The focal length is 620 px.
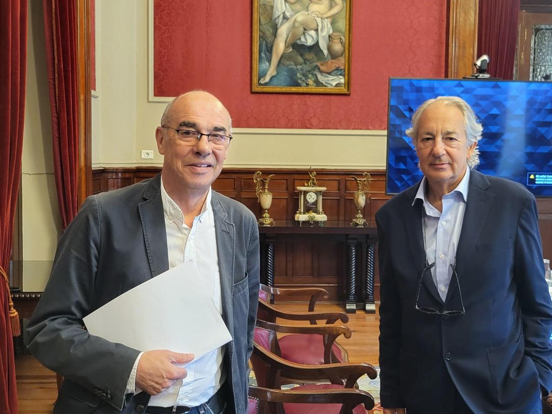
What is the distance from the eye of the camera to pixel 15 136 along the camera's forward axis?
3.31 meters

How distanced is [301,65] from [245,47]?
56 centimetres

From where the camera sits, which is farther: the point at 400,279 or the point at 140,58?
the point at 140,58

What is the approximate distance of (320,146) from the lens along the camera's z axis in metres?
5.96

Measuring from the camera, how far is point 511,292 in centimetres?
161

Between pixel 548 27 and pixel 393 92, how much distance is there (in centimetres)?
374

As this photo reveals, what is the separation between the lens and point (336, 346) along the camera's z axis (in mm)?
3133

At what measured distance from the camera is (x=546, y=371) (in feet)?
5.19

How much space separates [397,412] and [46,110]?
351 cm

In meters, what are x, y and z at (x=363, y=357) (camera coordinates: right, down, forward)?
(0.61, 1.05, 4.33)

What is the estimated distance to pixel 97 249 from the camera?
1376 millimetres

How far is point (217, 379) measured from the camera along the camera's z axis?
1.47 metres

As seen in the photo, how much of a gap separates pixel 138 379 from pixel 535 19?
6186 mm

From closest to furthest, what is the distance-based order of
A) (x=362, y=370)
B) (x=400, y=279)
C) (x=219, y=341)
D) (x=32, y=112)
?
(x=219, y=341) < (x=400, y=279) < (x=362, y=370) < (x=32, y=112)

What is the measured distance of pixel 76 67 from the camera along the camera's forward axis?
4.46 m

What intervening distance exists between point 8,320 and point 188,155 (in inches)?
85.9

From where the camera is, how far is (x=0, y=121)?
3.17m

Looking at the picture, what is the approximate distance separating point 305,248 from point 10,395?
3249 millimetres

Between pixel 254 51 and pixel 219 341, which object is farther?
pixel 254 51

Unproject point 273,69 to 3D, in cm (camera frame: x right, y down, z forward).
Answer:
(-2, -131, 587)

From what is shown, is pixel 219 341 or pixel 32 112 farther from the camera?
pixel 32 112

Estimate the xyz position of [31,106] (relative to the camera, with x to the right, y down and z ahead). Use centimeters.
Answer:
(-171, -70, 436)

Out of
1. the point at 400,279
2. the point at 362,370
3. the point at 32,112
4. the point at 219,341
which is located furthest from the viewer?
the point at 32,112
